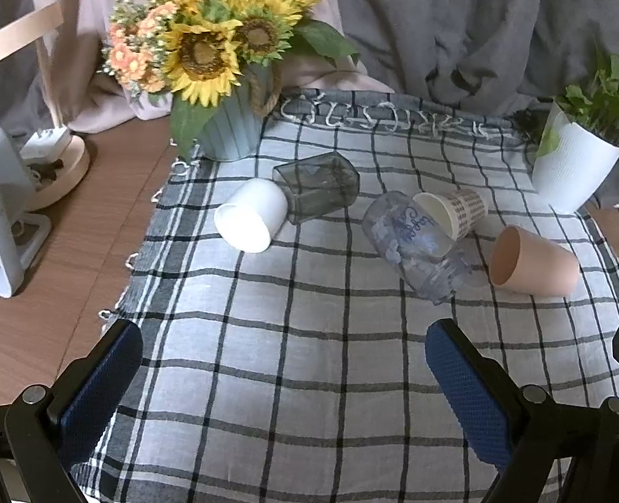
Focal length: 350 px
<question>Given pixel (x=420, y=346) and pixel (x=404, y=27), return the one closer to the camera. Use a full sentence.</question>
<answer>Looking at pixel (x=420, y=346) and pixel (x=404, y=27), the camera sits closer to pixel (x=420, y=346).</answer>
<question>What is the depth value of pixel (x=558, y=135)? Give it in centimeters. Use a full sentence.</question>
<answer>The estimated depth of pixel (x=558, y=135) from the camera is 38.4 cm.</answer>
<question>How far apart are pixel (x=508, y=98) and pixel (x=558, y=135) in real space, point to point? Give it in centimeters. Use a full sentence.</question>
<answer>The straight-line distance between pixel (x=508, y=98) and pixel (x=558, y=135) is 18.7 cm.</answer>
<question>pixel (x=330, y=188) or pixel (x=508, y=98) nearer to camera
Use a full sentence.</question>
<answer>Comparing how far pixel (x=330, y=188) and pixel (x=508, y=98) are from the camera, the nearer is pixel (x=330, y=188).</answer>
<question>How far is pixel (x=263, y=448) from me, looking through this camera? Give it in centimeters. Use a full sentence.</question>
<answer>Measured from the camera, pixel (x=263, y=448) is 26.7 cm away.</answer>
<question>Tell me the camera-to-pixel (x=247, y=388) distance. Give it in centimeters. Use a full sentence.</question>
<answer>The distance between the lens and pixel (x=247, y=388) is 30.1 cm.</answer>
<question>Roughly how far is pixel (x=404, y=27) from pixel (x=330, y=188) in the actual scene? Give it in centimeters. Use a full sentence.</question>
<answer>The distance from pixel (x=404, y=27) to pixel (x=330, y=188) is 29.5 cm.</answer>
